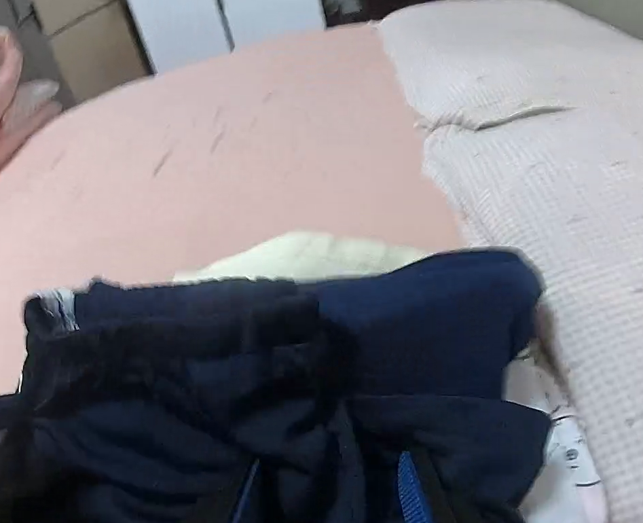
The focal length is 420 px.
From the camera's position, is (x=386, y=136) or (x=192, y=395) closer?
(x=192, y=395)

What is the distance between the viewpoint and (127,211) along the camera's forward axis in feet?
1.419

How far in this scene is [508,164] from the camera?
314 mm

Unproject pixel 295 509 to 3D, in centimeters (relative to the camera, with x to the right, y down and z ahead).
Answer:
(-0.7, 6.5, 9.7)

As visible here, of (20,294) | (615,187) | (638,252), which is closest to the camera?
(638,252)

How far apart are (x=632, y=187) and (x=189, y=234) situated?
0.367m

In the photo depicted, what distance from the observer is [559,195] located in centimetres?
26.4

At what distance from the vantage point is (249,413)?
109mm

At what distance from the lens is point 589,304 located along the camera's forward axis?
0.606ft

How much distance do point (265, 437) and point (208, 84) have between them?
0.812 meters

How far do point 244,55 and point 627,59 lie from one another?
2.644 feet

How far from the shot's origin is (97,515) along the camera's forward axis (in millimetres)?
104

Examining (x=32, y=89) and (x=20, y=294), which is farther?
(x=32, y=89)

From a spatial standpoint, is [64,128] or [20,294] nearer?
[20,294]

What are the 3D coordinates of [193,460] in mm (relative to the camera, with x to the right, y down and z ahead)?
(-37, 55, 105)

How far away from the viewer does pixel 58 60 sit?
1.717 meters

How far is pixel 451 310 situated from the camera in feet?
0.435

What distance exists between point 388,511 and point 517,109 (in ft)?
1.299

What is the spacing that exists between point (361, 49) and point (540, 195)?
63.2cm

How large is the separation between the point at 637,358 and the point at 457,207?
0.184 m

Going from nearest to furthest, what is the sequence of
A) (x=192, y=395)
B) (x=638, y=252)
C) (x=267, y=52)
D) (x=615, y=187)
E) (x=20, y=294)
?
(x=192, y=395) < (x=638, y=252) < (x=615, y=187) < (x=20, y=294) < (x=267, y=52)

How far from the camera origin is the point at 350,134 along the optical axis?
0.456 metres

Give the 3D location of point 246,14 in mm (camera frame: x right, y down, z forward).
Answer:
(-324, -1099, 1590)
